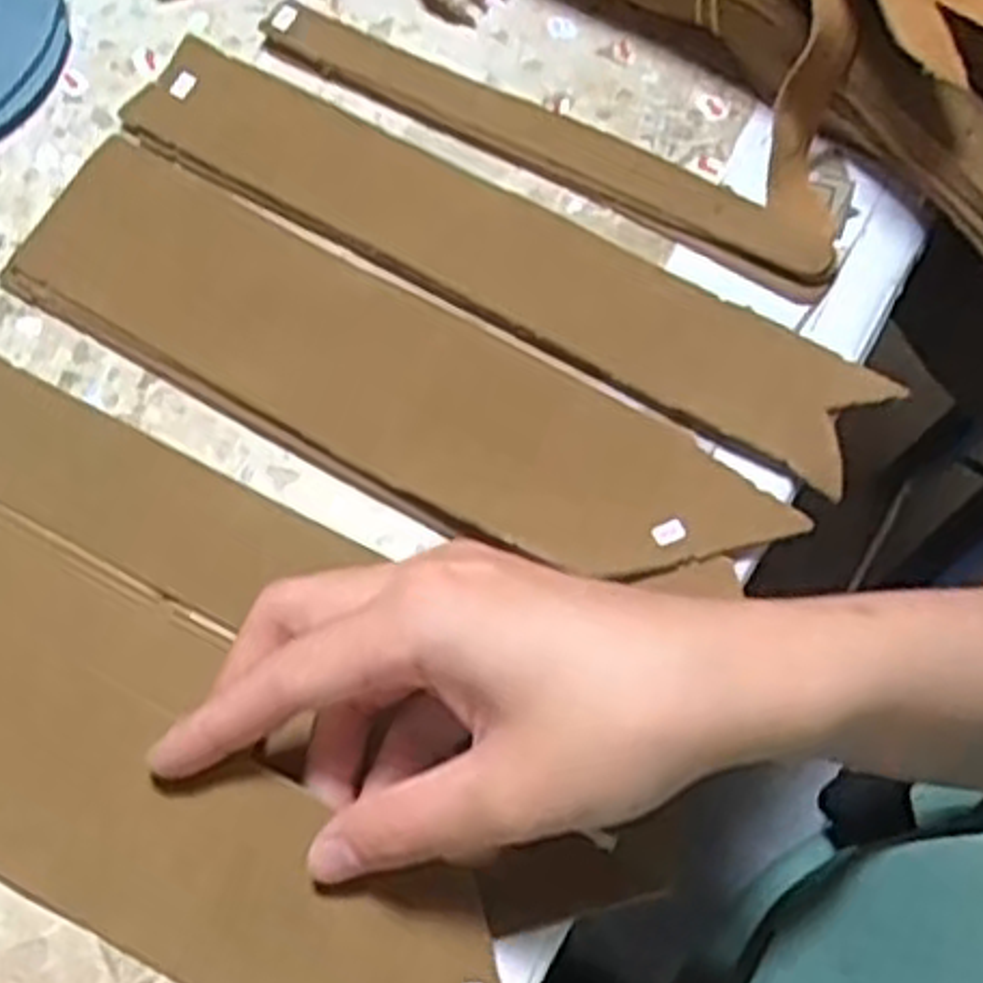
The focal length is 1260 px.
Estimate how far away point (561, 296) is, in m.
0.37
